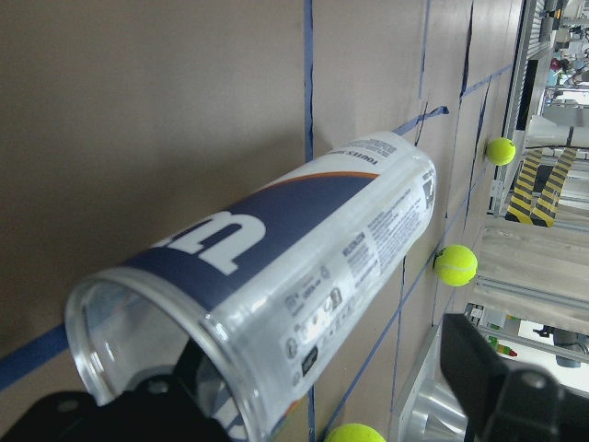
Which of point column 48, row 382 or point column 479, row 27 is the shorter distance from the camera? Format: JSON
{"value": "point column 48, row 382"}

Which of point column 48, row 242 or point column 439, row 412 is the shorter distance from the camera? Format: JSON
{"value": "point column 48, row 242"}

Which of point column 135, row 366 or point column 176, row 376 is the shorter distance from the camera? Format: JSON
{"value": "point column 176, row 376"}

